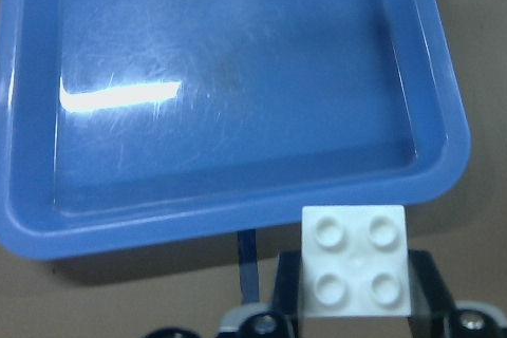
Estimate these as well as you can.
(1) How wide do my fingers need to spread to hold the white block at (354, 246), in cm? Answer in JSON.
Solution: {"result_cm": 3.1}
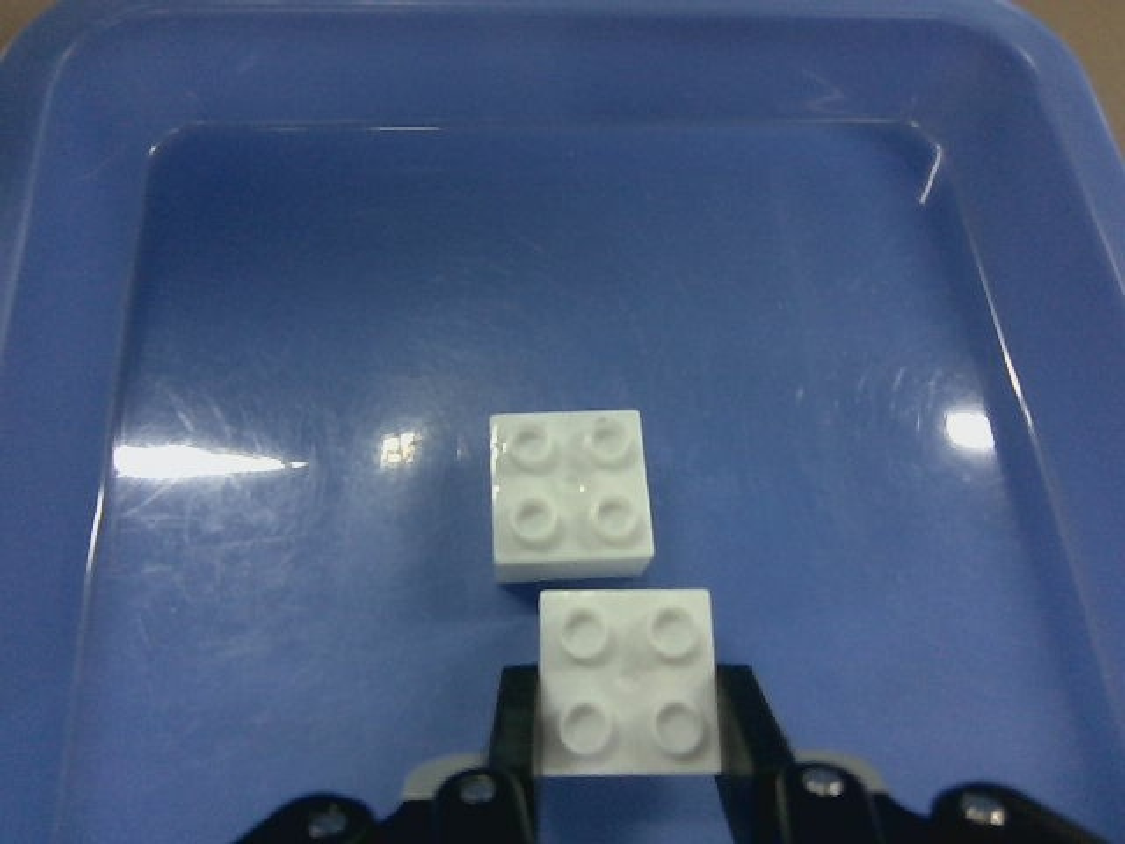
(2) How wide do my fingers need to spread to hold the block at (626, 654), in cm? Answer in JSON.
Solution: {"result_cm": 3.1}
